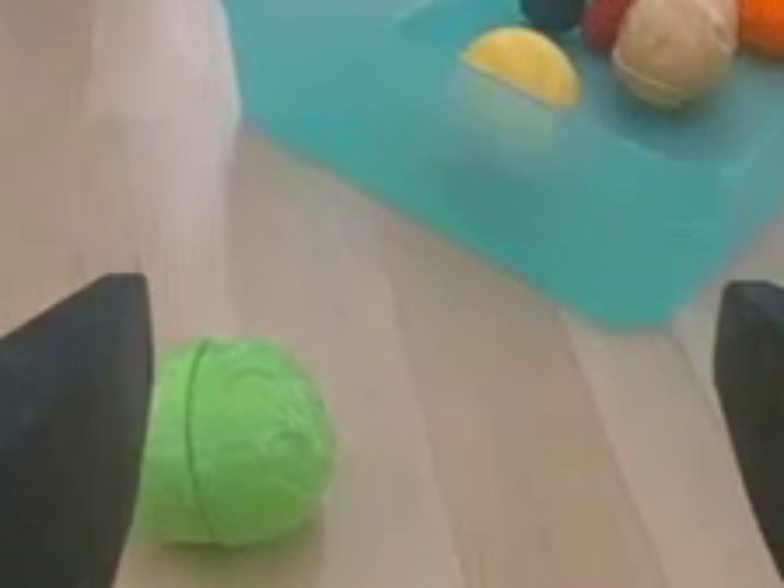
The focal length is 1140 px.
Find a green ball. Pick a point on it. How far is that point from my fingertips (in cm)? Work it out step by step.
Where the fingertips would meet: at (436, 358), depth ≈ 10.9 cm
Green ball: at (239, 453), depth ≈ 25.1 cm
Ahead = object depth - fingertip depth = 25.1 - 10.9 = 14.2 cm
Right of the fingertips ≈ -2.9 cm
Down from the fingertips ≈ 4.5 cm
Distance = √(ahead² + right² + down²) = √(14.2² + (-2.9)² + 4.5²) = 15.2 cm
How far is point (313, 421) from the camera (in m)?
0.26
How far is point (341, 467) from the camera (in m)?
0.29
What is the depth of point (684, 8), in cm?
41.9
